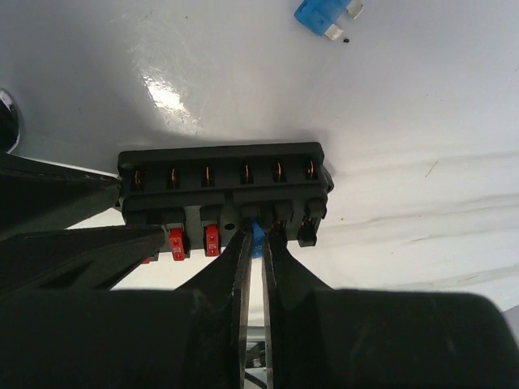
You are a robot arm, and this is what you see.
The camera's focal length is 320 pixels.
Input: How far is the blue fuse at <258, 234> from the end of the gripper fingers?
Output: My estimate: 16 mm.
